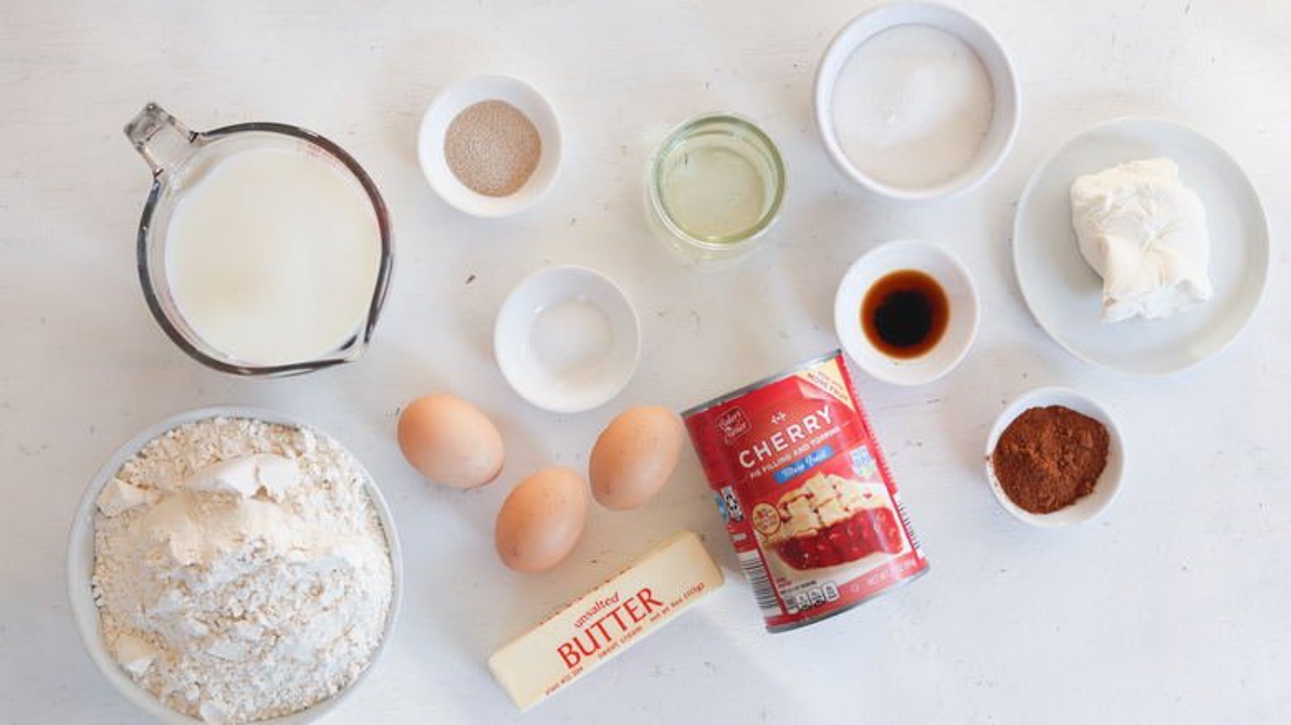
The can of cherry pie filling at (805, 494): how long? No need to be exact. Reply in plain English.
I make the can of cherry pie filling at (805, 494) about 11 centimeters.
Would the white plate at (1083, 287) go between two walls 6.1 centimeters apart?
No
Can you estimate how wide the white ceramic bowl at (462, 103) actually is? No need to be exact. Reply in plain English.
About 7 centimeters.
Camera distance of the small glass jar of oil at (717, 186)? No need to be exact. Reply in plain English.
Approximately 56 centimeters.
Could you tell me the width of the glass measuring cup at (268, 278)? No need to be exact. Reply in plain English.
Maybe 12 centimeters.
